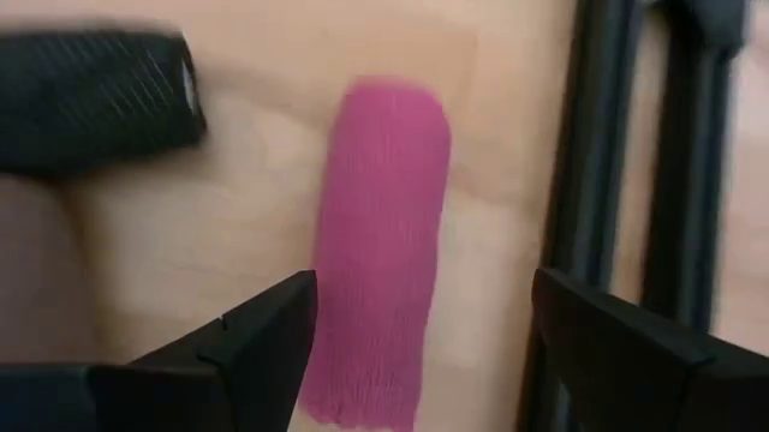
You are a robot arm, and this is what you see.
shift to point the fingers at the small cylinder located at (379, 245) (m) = 0.013 left, 0.004 up
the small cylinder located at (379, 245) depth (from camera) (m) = 0.124
